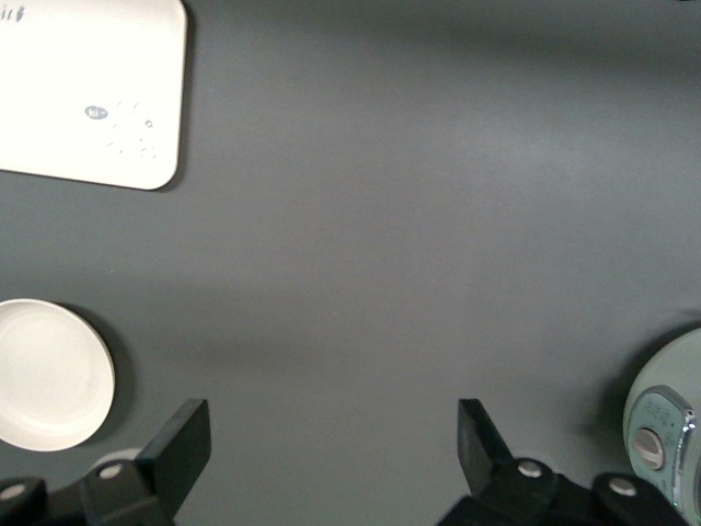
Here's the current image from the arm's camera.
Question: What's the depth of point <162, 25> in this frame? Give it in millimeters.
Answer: Point <162, 25> sits about 469 mm away.

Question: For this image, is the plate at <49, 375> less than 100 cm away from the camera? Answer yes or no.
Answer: Yes

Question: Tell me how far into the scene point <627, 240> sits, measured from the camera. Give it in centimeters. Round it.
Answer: About 49 cm.

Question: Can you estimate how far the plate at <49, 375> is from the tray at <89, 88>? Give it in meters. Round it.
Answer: Best guess: 0.36 m.

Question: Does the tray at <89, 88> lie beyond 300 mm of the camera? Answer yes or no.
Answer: Yes

